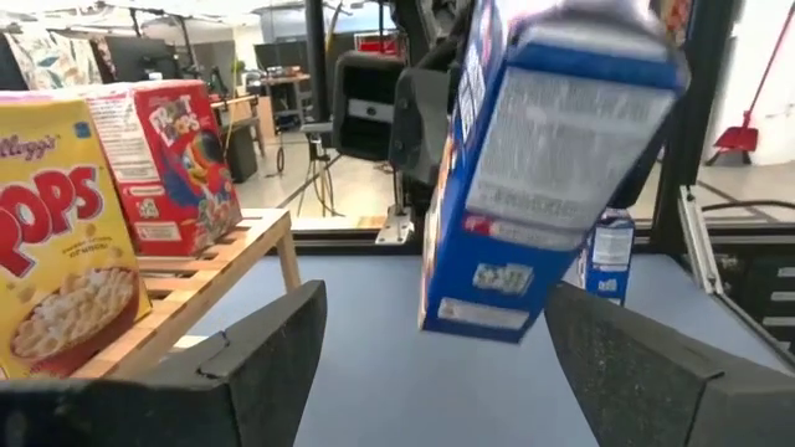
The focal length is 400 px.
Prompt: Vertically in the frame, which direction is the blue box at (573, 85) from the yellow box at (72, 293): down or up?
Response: Up

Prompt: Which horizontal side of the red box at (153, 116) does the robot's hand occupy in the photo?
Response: Right

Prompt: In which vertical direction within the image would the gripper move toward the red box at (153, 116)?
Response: Up

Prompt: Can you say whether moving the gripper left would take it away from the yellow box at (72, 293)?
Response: No

